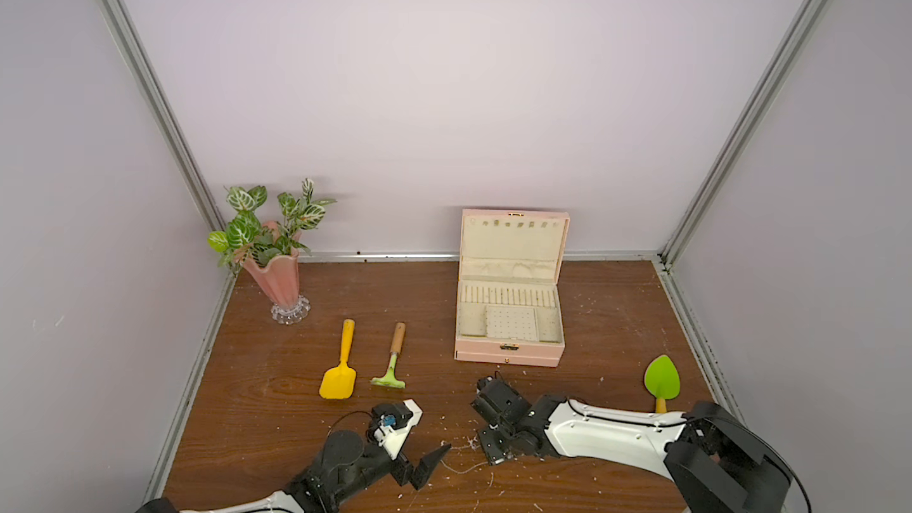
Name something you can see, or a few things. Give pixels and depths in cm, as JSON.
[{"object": "pink jewelry box", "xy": [511, 305], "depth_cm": 104.9}, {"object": "plant in pink vase", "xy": [271, 251], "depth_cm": 96.6}]
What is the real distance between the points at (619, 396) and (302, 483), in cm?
67.3
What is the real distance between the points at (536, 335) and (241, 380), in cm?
65.2
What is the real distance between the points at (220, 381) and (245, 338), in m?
0.117
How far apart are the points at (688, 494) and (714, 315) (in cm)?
84.7
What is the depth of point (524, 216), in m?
0.981
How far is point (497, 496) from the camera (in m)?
0.848
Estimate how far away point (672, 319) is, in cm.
111.4
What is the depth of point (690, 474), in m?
0.450
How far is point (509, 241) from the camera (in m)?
1.016
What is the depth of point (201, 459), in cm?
90.1
